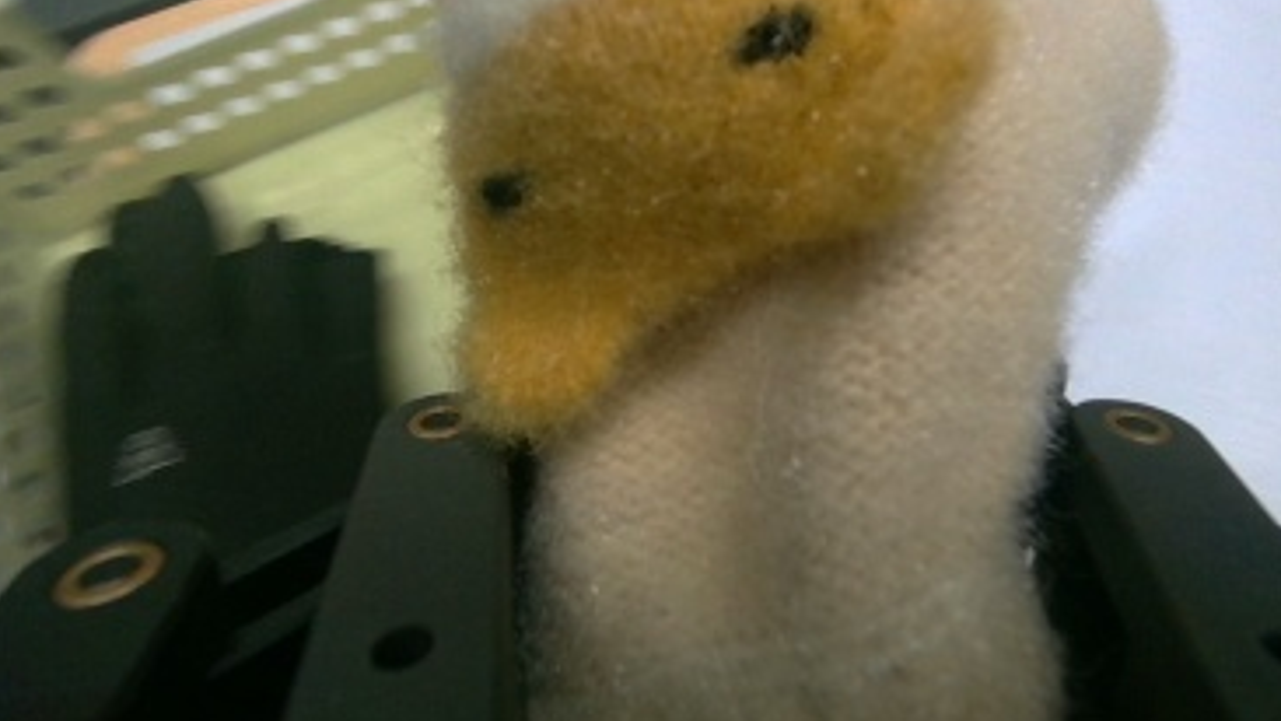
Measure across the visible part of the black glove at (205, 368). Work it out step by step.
Physical size ≈ 9.1 cm
Endpoints: (65, 373), (383, 363)
Apparent size = sqrt((383 - 65)^2 + (373 - 363)^2) = 318 px
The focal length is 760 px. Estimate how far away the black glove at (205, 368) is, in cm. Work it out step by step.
Depth = focal length * physical size / apparent size = 760 * 9.1 / 318 = 21.7 cm
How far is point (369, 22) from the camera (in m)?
0.258
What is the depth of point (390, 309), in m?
0.248
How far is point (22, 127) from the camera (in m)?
0.235
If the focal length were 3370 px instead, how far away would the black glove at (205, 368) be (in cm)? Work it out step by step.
Depth = focal length * physical size / apparent size = 3370 * 9.1 / 318 = 96.4 cm
